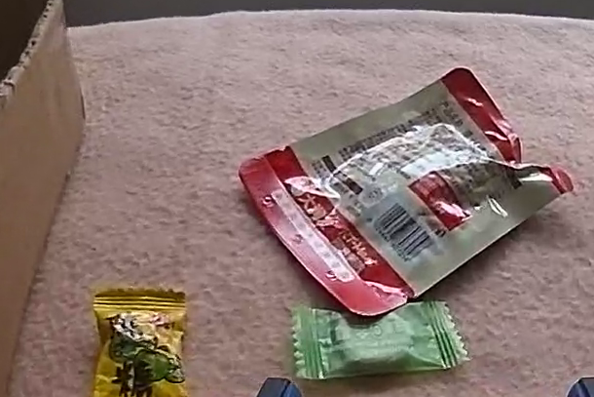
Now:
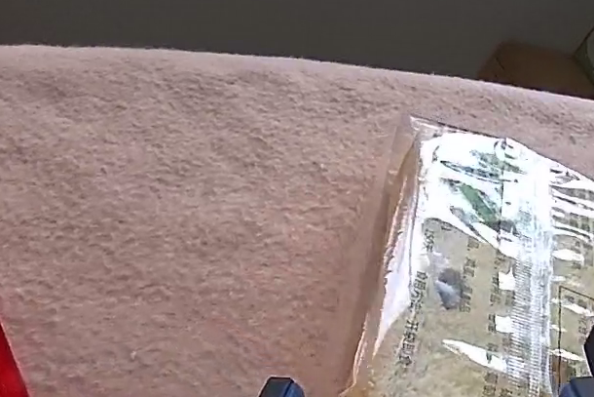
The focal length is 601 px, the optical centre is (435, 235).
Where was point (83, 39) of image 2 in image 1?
hidden
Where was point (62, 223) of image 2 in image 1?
[497, 85]
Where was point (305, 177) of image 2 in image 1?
out of view
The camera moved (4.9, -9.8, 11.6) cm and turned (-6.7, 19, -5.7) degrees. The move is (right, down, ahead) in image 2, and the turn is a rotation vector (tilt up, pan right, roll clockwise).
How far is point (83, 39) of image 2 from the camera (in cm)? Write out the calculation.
Same point in image 1: hidden, so can't triangulate
Estimated depth ≈ 57.8 cm
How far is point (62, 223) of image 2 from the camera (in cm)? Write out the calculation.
Same point in image 1: (497, 85)
Lens distortion: too large to triangulate
Estimated depth ≈ 13.9 cm
